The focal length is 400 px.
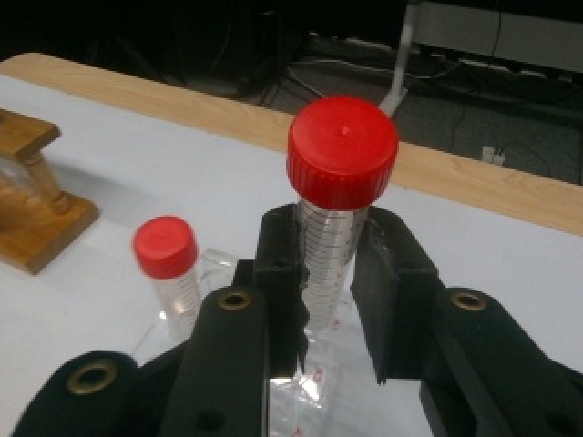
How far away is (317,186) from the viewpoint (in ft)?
0.204

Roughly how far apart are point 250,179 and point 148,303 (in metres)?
0.141

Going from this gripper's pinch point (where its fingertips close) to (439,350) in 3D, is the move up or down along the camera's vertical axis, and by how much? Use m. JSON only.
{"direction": "down", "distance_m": 0.017}

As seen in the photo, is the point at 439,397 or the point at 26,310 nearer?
the point at 439,397

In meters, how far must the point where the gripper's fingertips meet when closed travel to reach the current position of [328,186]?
0.053

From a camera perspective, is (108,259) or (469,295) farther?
(108,259)

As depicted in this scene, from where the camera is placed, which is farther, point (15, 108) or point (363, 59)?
point (363, 59)

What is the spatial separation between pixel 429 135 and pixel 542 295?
4.334 feet

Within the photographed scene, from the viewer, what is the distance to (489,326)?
62mm

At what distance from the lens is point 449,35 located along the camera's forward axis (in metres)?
1.454

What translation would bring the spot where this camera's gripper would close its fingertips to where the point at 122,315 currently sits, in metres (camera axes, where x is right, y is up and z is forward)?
(-0.118, -0.057, 0.145)

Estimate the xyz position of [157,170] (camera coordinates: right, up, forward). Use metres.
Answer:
(-0.123, 0.044, 0.363)

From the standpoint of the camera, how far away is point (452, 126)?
153.7cm

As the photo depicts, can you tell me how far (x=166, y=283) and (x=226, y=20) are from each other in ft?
4.901

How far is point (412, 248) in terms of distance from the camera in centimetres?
7.9

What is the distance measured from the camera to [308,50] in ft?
6.582

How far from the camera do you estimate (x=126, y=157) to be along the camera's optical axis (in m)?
0.376

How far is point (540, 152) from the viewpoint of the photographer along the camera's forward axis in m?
1.408

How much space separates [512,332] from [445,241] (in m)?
0.257

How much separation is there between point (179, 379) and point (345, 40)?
2.250 meters

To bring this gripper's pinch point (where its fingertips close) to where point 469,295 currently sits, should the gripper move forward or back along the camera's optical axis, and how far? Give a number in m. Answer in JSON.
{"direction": "back", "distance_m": 0.042}

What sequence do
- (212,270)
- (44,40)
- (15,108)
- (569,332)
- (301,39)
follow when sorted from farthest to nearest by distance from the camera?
(301,39)
(44,40)
(15,108)
(569,332)
(212,270)

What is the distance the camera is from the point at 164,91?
20.05 inches

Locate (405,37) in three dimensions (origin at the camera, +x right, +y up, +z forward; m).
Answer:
(0.423, 0.675, 1.468)

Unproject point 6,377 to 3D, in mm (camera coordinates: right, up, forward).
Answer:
(-166, -93, 227)

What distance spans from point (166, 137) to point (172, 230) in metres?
0.291

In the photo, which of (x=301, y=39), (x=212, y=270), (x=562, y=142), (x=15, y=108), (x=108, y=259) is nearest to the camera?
(x=212, y=270)
